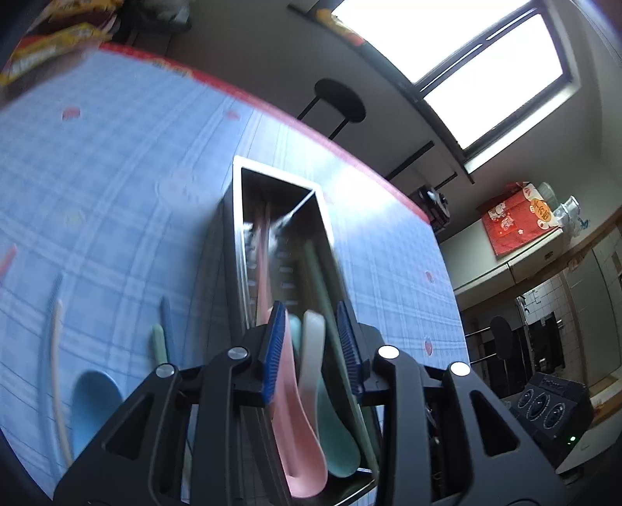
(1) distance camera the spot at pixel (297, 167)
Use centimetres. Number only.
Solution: 32.1
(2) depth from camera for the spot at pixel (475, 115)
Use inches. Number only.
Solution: 43.5
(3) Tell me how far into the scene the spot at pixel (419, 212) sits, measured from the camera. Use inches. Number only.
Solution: 23.4
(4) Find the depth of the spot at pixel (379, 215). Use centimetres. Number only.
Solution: 41.1
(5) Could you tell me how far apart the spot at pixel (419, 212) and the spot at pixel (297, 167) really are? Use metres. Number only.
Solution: 0.413
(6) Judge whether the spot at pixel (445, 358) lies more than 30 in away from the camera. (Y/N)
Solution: N
